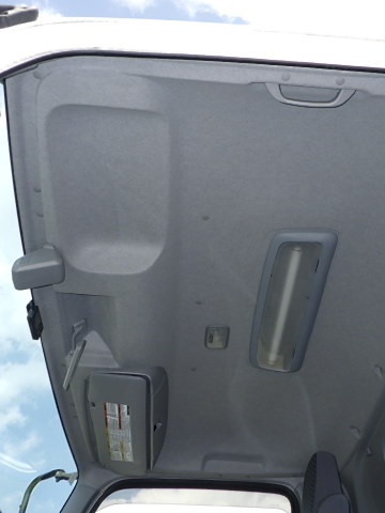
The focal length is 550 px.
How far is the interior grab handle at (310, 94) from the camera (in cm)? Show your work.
Opposite edges: (266, 89), (353, 95)
Actual size ≈ 15.9 cm
Apparent size = sqrt((353 - 266)^2 + (95 - 89)^2) = 87 px
Distance from the camera = focal length * actual size / apparent size = 550 * 15.9 / 87 = 100.5 cm
